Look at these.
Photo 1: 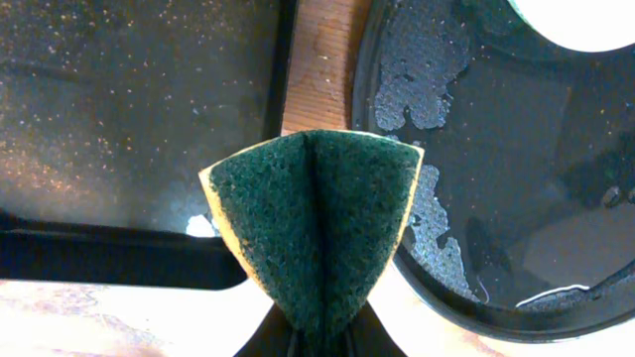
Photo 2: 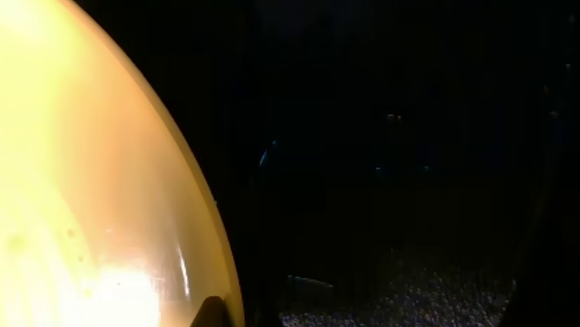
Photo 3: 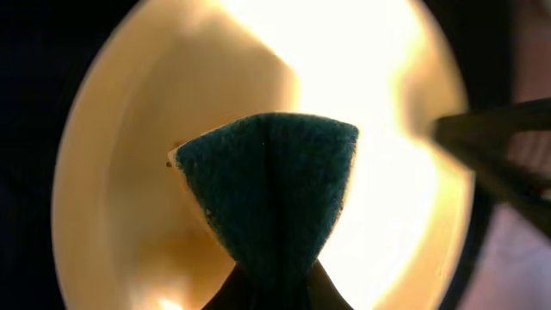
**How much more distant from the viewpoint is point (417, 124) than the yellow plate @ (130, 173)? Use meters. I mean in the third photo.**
0.062 m

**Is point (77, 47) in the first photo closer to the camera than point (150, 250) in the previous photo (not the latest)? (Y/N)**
N

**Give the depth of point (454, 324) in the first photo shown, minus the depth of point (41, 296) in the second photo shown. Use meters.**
0.151 m

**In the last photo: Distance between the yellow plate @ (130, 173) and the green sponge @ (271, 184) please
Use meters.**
0.053 m

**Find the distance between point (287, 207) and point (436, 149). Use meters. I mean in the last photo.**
0.129 m

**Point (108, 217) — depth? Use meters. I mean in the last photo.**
0.094 m

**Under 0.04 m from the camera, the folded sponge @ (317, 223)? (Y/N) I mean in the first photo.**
N

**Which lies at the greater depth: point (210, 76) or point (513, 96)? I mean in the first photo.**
point (513, 96)

